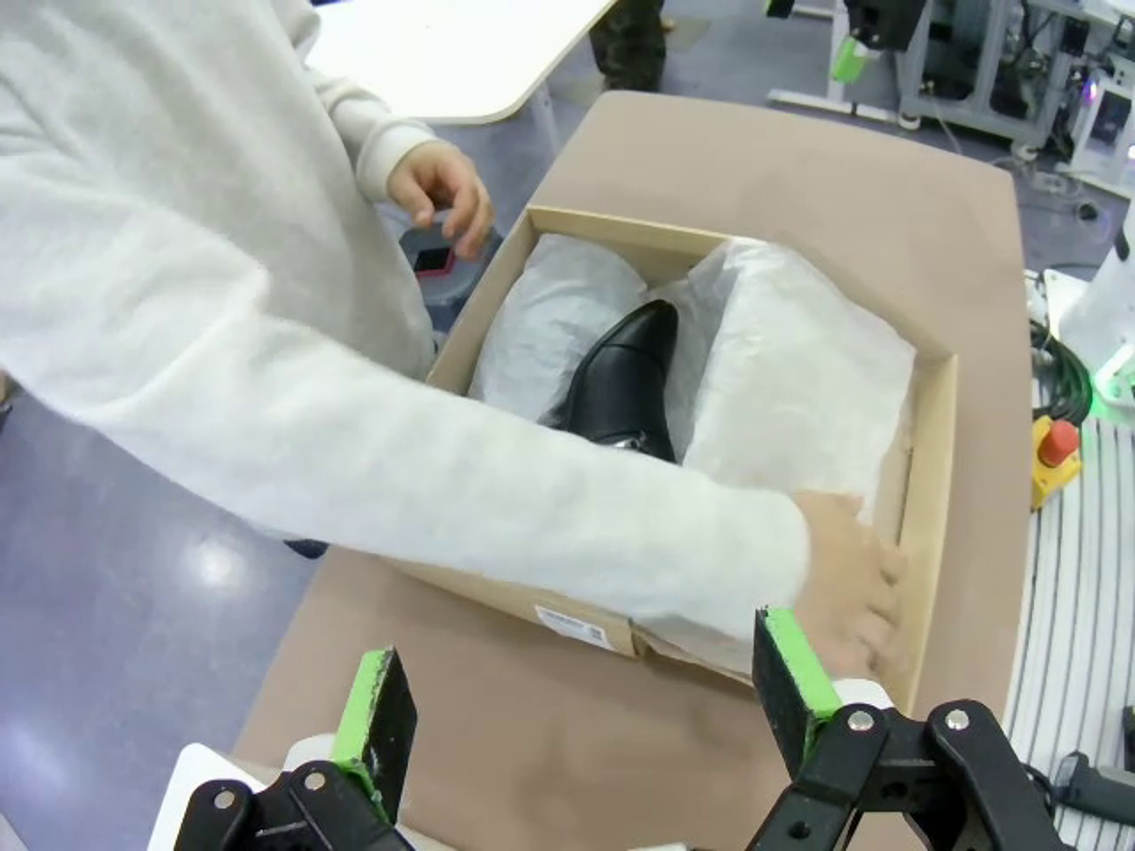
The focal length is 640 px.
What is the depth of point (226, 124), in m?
0.372
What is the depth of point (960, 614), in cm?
44.4
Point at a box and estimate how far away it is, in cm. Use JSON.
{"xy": [664, 252], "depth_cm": 55.4}
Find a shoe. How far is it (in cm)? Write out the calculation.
Location: (612, 408)
Edges: (573, 378), (665, 381)
Size in the image = sqrt((665 - 573)**2 + (381 - 378)**2) = 92 px
Actual size ~ 7.5 cm
Depth = focal length * actual size / size in the image = 640 * 7.5 / 92 = 52.2 cm
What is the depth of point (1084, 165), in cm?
174.2
